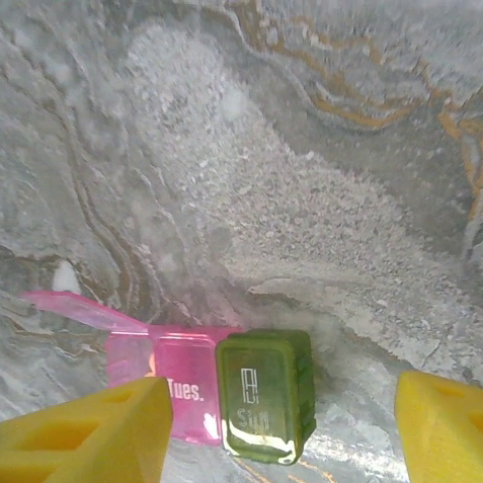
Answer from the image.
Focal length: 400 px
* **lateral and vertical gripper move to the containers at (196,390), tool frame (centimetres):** left: 3, down: 4
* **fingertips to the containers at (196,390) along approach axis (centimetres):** 4
